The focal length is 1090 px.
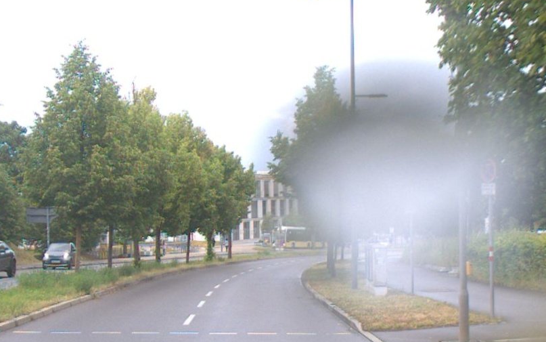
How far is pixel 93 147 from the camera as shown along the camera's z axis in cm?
3885

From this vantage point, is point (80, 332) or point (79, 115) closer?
point (80, 332)

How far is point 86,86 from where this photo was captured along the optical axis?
125ft

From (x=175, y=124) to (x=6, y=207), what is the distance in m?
21.0

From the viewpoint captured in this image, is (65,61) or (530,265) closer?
(530,265)

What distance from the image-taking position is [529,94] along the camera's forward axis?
28.4ft

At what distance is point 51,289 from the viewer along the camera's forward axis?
31.2 metres

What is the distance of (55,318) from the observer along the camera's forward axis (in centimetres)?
2336

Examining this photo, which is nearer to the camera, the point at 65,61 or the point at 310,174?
the point at 65,61

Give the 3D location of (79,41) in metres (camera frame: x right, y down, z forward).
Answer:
(-6.79, -4.30, 38.66)

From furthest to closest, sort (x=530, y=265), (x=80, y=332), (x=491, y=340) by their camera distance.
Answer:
(x=530, y=265), (x=80, y=332), (x=491, y=340)

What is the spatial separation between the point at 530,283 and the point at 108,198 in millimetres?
14695

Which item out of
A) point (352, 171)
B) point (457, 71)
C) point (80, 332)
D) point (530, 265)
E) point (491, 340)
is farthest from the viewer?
point (352, 171)

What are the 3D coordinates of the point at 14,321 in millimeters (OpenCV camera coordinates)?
(-4988, 2766, 20970)

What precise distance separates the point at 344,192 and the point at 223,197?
93.9ft

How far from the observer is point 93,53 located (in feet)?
128

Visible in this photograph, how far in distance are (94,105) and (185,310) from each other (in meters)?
13.4

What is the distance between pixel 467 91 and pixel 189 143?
45383mm

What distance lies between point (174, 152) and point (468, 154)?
44571 mm

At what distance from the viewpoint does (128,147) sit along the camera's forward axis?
44.1 m

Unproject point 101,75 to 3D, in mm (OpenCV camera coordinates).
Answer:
(-6058, -3176, 38783)

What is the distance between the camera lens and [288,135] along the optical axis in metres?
47.0

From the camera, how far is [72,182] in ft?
122
